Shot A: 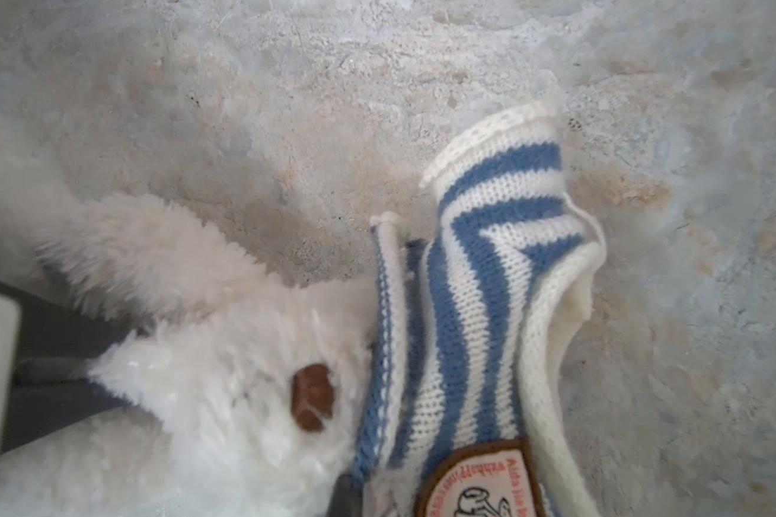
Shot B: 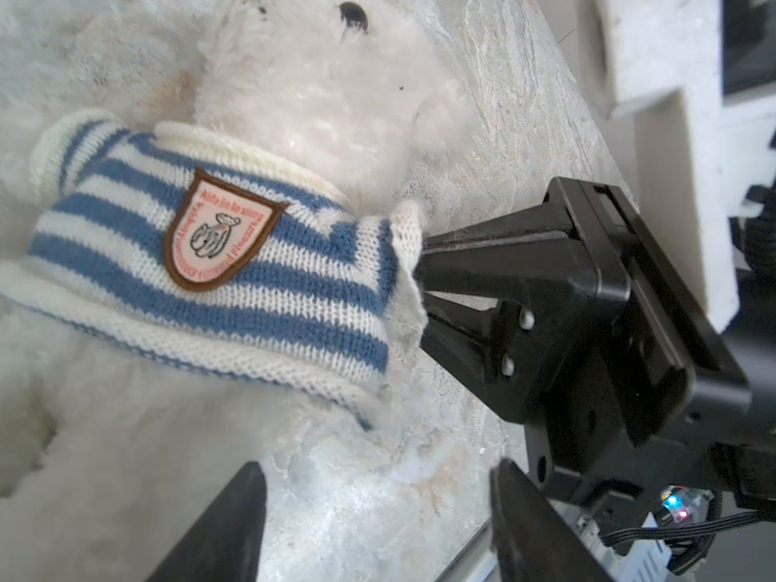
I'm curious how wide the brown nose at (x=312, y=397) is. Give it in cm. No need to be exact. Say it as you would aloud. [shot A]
One centimetre.
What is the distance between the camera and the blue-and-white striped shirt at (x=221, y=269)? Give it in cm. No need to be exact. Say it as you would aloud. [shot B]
Thirteen centimetres.
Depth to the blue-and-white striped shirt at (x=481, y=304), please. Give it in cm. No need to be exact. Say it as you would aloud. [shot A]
Eleven centimetres.
